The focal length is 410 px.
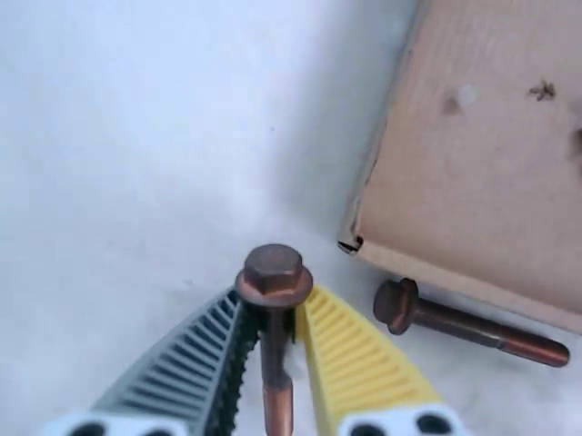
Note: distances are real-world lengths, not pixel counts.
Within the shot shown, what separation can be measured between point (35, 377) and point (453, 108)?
175 millimetres

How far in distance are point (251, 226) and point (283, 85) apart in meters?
0.051

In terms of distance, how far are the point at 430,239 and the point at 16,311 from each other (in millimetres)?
146

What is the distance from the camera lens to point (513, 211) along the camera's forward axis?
15.1 centimetres

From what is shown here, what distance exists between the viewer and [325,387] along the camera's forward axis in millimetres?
88

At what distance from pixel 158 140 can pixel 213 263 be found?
0.047m

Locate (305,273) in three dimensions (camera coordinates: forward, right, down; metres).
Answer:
(0.115, 0.006, 0.017)

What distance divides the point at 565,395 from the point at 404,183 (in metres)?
0.108

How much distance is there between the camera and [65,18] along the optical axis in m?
0.137

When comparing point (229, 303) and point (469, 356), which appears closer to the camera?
point (229, 303)

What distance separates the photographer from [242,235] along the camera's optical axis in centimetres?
14.6

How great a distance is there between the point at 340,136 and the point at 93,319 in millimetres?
108

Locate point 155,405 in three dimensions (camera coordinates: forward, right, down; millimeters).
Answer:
(80, -24, 37)

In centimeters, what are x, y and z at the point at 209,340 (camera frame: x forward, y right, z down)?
(9.9, -1.7, 3.0)

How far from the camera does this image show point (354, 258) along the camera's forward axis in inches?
5.96

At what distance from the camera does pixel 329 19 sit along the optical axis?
14.7 cm

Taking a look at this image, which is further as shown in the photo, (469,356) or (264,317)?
(469,356)

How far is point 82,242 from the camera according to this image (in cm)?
14.1

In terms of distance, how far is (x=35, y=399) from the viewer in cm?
14.5

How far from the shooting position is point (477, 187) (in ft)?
0.491
